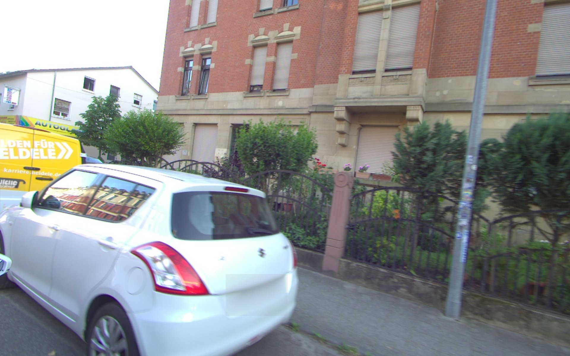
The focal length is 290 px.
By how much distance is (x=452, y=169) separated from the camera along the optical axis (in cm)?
429

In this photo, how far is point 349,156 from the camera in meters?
10.9

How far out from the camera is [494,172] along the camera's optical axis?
3972 millimetres

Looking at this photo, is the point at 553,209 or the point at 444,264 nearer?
the point at 553,209

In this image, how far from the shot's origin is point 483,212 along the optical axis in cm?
400

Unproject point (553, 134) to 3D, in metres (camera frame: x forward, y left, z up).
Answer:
(3.57, -3.26, 0.60)

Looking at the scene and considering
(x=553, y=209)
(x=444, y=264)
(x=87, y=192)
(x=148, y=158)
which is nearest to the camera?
(x=87, y=192)

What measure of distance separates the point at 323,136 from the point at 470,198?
25.8ft

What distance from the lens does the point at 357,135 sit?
35.4 ft

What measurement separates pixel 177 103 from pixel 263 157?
490 inches

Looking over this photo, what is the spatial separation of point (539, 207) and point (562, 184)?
1.31 ft

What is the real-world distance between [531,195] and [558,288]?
132 cm

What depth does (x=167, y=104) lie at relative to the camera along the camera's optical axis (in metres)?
16.8

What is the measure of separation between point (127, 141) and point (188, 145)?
8294mm

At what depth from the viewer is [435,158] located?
439cm

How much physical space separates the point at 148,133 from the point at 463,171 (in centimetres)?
712

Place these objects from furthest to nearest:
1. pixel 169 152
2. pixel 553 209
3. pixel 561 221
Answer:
pixel 169 152
pixel 553 209
pixel 561 221

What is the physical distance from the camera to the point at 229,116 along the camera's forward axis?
1439 cm

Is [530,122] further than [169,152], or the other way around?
[169,152]

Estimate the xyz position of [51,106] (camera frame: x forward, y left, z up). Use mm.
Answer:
(27699, 22183, 7205)

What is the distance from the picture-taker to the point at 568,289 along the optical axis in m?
3.74

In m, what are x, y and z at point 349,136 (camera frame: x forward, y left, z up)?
(10.89, -2.36, 1.77)

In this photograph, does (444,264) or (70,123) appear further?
(70,123)
